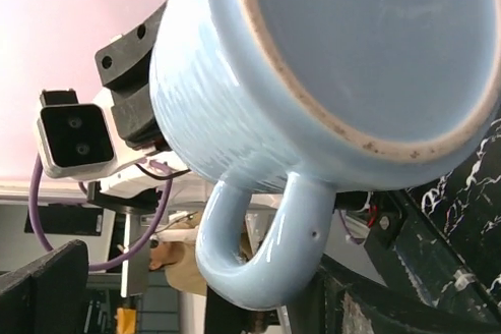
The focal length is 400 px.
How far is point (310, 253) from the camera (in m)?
0.104
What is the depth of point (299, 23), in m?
0.092
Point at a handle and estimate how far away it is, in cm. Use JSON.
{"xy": [263, 283], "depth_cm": 10.7}
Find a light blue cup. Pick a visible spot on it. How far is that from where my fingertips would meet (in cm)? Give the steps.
Where the fingertips would meet: at (185, 245), depth ≈ 14.9 cm
Light blue cup: at (315, 74), depth ≈ 9.2 cm
Ahead = object depth - fingertip depth = 9.2 - 14.9 = -5.7 cm
Right of the fingertips ≈ 3.3 cm
Down from the fingertips ≈ -4.6 cm
Total distance = sqrt(ahead^2 + right^2 + down^2) = sqrt((-5.7)^2 + 3.3^2 + (-4.6)^2) = 8.0 cm
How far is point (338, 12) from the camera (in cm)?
9.6
